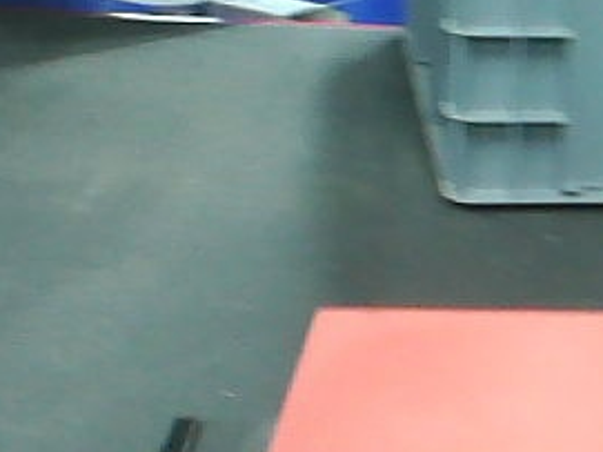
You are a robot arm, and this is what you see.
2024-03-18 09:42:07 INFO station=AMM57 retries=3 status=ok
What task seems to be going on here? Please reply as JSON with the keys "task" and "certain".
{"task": "unclear; the camera is looking over a dark surface", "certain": false}

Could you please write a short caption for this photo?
Wrist camera view of a dark work surface

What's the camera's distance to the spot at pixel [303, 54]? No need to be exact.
about 48 in

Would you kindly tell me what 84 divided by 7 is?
12

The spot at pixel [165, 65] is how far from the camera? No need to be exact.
about 47 in

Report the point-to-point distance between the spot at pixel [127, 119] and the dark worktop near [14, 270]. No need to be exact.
about 12 in

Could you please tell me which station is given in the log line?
The station given in the log line is AMM57.

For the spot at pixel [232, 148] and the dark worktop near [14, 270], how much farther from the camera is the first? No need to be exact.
about 8 in

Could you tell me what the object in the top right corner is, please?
A grey plastic bin or crate

